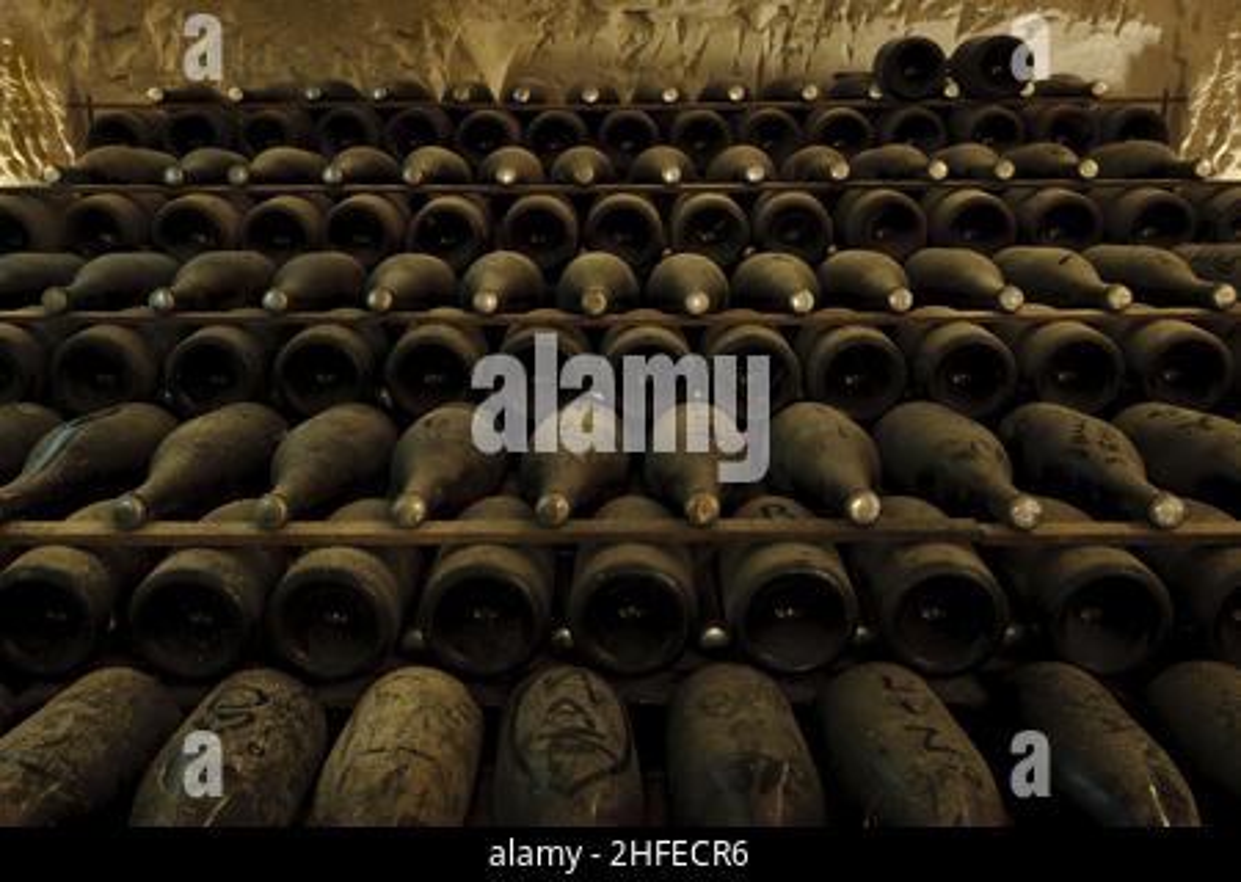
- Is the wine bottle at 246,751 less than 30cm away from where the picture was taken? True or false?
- False
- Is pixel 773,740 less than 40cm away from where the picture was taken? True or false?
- False
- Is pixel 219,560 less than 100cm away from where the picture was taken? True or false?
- True
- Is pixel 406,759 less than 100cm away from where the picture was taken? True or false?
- True
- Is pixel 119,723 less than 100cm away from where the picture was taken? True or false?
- True
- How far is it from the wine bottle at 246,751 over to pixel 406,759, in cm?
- 8.5cm
